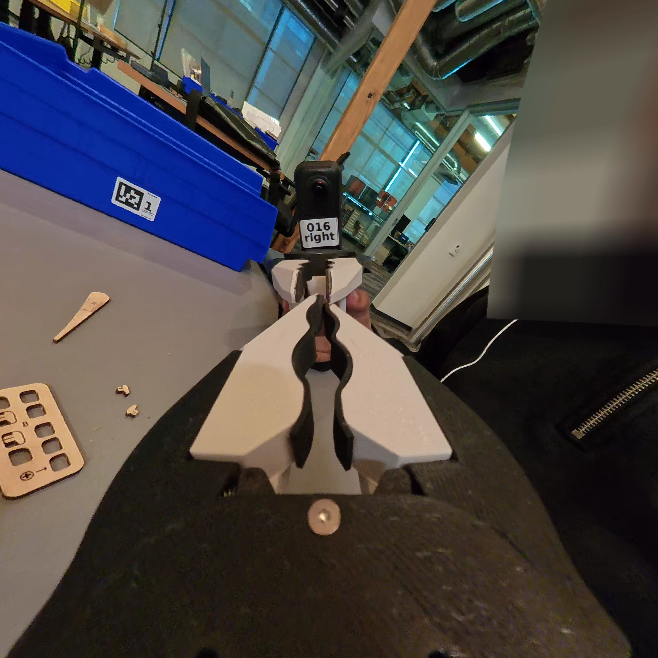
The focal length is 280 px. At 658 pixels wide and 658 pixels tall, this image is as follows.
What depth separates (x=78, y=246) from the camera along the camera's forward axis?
0.789ft

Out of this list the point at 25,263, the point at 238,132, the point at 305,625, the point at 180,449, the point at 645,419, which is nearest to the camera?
the point at 305,625

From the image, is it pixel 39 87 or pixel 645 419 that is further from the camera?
pixel 39 87

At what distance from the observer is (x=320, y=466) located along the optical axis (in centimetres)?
20.7

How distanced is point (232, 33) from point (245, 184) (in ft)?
22.63

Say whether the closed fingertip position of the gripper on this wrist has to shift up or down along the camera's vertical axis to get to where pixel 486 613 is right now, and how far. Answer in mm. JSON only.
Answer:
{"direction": "down", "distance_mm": 56}

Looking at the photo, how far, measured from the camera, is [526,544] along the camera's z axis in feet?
0.16

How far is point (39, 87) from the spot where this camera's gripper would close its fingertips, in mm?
312

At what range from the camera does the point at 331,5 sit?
3.87m

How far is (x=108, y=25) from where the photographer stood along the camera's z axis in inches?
176.91

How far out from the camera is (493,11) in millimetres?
2367

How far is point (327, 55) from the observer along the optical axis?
5.00m

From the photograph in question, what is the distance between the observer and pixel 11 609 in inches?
3.57

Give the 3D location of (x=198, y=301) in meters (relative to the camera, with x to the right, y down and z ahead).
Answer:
(-0.132, -0.028, 0.278)

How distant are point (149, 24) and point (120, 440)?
24.185ft

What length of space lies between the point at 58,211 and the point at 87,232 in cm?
3.3

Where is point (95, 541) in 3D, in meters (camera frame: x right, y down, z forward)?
(-0.042, 0.039, 0.050)

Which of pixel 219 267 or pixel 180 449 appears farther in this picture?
pixel 219 267

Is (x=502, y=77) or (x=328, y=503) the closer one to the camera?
(x=328, y=503)

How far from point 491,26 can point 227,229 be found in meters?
3.66

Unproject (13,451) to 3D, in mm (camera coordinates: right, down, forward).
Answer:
(-135, 52, 118)

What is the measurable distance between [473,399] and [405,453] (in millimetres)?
234

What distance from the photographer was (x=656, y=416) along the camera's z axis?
6.80 inches

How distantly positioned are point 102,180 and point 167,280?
12.5 cm

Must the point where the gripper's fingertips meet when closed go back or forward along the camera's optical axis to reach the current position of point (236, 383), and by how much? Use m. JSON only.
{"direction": "back", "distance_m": 0.069}

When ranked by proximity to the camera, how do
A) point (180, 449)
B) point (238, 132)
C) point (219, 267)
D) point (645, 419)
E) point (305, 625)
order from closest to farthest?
point (305, 625), point (180, 449), point (645, 419), point (219, 267), point (238, 132)

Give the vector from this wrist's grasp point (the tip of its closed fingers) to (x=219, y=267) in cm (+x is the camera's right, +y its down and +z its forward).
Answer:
(-14.4, -6.6, 20.9)
